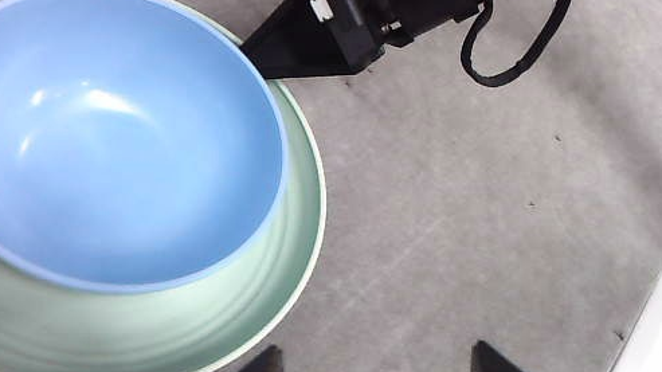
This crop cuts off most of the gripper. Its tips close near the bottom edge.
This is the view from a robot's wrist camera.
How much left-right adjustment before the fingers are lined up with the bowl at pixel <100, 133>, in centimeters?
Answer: left by 13.2 cm
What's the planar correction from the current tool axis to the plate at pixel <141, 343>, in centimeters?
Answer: left by 9.8 cm and down by 6.6 cm
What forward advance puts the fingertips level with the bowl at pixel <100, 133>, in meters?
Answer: ~0.177 m
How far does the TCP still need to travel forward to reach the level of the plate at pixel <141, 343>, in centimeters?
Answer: ~11.2 cm
